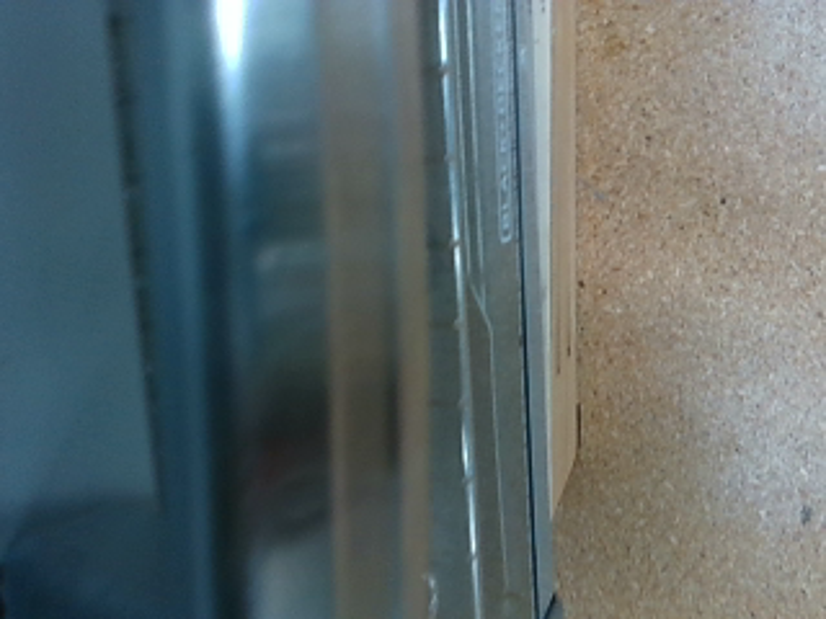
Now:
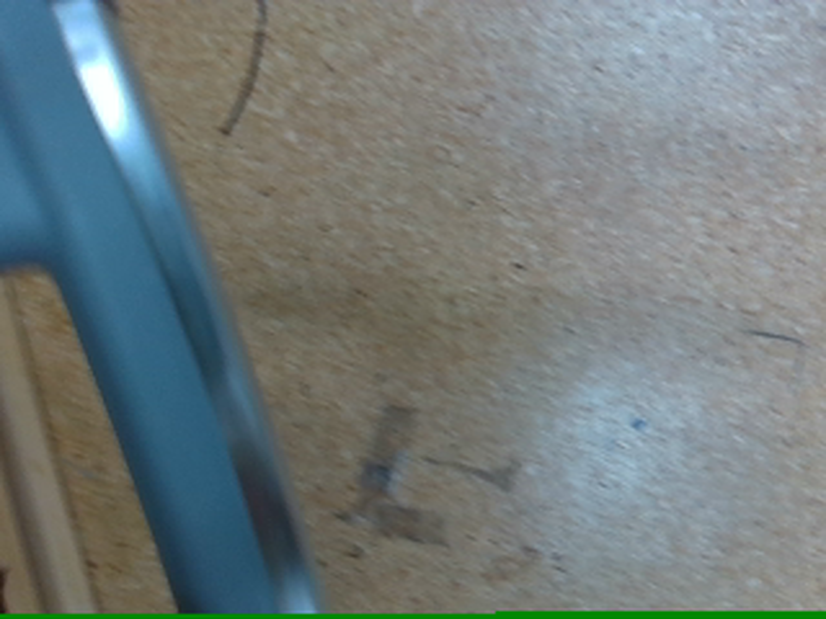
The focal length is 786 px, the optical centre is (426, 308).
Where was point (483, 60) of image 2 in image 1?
out of view
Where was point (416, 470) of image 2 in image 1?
out of view
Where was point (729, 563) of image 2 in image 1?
out of view
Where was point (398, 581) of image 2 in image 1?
out of view
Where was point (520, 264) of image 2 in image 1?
out of view
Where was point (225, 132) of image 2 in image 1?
out of view
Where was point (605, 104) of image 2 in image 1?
out of view
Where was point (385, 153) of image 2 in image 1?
out of view
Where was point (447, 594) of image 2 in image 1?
out of view
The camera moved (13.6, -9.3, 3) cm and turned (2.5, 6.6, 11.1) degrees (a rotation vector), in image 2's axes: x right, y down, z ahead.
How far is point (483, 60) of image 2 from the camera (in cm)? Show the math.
Same point in image 1: out of view, so can't triangulate
Depth ≈ 22.6 cm
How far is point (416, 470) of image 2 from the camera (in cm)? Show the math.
Same point in image 1: out of view, so can't triangulate
Depth ≈ 24.9 cm
